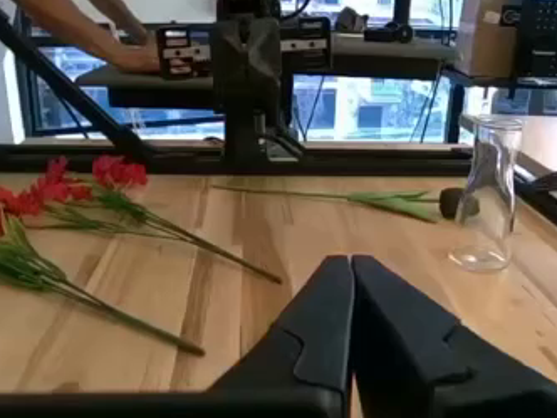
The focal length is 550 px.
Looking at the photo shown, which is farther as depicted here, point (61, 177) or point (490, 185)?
point (61, 177)

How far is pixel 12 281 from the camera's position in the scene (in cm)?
47.4

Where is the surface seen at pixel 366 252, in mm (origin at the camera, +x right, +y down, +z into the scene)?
(89, 43, 546)

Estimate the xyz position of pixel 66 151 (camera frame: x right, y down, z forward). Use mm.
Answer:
(-298, -81, 778)

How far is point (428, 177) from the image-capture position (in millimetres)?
776

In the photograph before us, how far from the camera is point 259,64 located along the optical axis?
1.745 feet

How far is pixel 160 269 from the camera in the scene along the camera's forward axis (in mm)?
502

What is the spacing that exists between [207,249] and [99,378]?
19.6 centimetres

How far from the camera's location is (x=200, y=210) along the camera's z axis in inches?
25.12

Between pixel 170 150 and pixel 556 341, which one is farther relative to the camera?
pixel 170 150

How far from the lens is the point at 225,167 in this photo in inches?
29.95

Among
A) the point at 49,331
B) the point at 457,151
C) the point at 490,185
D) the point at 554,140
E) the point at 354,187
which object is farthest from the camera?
the point at 554,140

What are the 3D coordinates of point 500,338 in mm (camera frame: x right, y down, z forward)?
(171, 99, 415)

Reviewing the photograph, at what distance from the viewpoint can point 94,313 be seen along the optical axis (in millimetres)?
436

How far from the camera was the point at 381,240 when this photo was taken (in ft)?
1.88

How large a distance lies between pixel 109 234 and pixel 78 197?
0.08 metres

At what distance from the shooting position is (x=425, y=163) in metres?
0.79

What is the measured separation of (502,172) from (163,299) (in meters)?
0.32

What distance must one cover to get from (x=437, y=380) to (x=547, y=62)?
2.54 metres

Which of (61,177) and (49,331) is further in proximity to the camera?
(61,177)

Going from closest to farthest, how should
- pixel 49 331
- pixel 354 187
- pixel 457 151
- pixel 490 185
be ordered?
1. pixel 49 331
2. pixel 490 185
3. pixel 354 187
4. pixel 457 151

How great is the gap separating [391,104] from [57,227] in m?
2.94

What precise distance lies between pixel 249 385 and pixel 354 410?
0.30m
